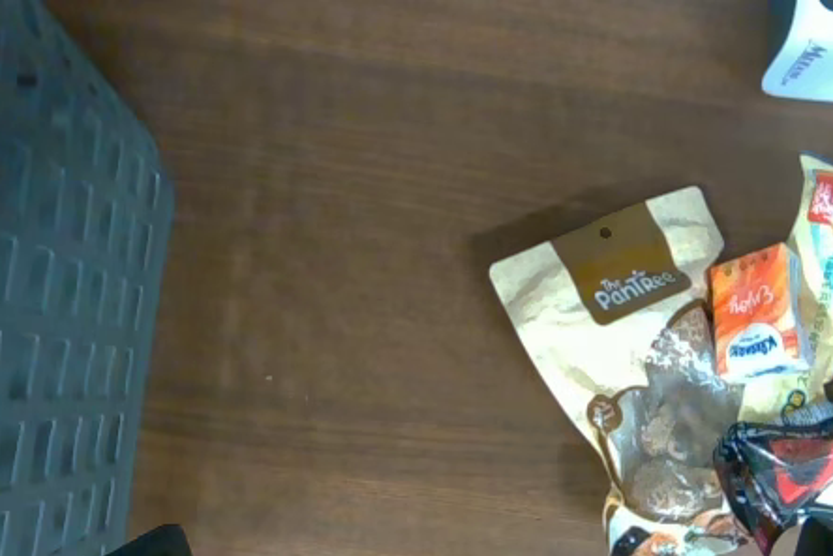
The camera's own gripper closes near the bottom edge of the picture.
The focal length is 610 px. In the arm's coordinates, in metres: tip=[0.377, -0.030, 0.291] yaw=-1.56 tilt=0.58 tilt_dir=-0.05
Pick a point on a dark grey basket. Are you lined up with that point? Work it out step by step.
Dark grey basket: at (32, 181)
Where the gripper would land: (477, 449)
Error right in the picture ≈ -0.189 m
Error up in the picture ≈ 0.116 m
Picture right, in the arm's axes = (cos(yaw), sin(yaw)) = (cos(-1.56), sin(-1.56)) = (0.011, -1.000)
Picture up, in the arm's axes = (-sin(yaw), cos(yaw)) = (1.000, 0.011)
Move = error right * picture right + error up * picture up = -0.189 * (0.011, -1.000) + 0.116 * (1.000, 0.011) = (0.114, 0.190) m
Target = tip + move = (0.377, -0.030) + (0.114, 0.190) = (0.491, 0.160) m
Length of the move = sqrt(0.114^2 + 0.190^2) = 0.222 m
Lined up (within 0.02 m)? 0.222 >= 0.02, so no
